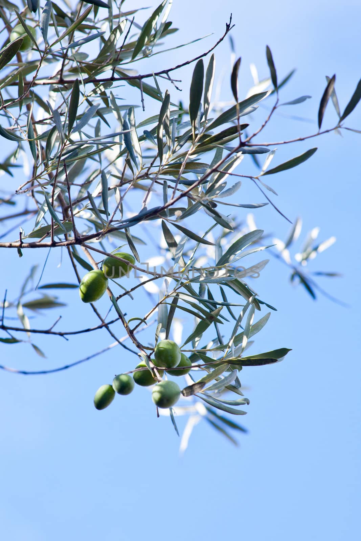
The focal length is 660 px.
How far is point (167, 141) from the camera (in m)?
0.50
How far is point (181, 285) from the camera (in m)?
0.51
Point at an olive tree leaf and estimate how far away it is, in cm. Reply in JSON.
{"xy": [196, 92], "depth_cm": 43.3}
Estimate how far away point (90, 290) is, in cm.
53.1
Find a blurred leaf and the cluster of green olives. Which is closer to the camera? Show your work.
Blurred leaf: pixel (292, 162), depth ≈ 42.6 cm
Cluster of green olives: pixel (147, 378), depth ≈ 52.1 cm
Compare the depths: 42.6 < 52.1
Closer to the camera: blurred leaf
